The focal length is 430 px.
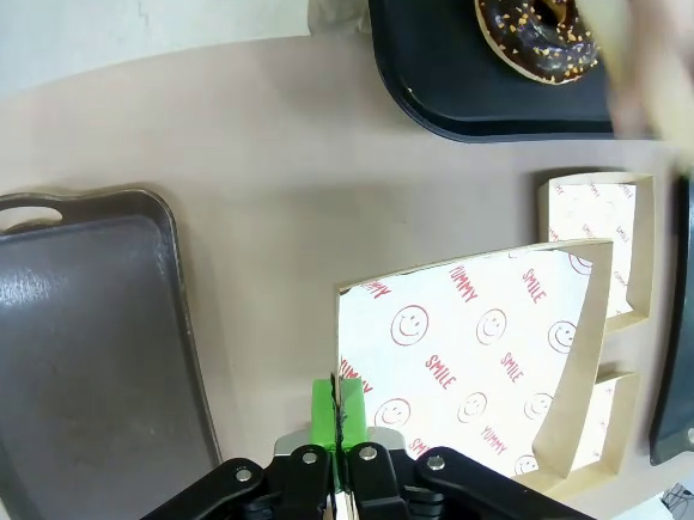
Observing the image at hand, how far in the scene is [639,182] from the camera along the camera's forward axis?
0.375 meters

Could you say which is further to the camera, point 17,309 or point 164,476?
point 164,476

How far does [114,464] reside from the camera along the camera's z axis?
1.112ft

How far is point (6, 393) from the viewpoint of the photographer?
312mm

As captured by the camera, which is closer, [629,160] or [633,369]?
[629,160]

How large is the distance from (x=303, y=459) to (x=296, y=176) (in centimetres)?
25.8

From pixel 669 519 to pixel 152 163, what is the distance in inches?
38.89

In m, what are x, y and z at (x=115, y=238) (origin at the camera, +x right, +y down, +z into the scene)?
(-0.182, -0.018, 0.309)

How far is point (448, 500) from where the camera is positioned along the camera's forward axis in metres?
0.085

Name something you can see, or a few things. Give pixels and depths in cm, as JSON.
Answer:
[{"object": "sprinkled chocolate donut", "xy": [535, 25], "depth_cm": 27.4}, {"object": "box", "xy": [475, 358], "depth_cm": 17.5}]

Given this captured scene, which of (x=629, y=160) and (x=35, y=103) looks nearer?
(x=35, y=103)

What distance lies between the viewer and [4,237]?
292 mm

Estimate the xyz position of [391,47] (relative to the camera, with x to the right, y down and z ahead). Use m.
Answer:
(0.034, -0.163, 0.304)

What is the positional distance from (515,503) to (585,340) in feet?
0.463

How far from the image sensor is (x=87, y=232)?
0.305 metres

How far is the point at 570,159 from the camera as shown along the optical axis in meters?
0.361

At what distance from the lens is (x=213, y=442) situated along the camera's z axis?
0.349 metres

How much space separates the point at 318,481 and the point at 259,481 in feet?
0.044
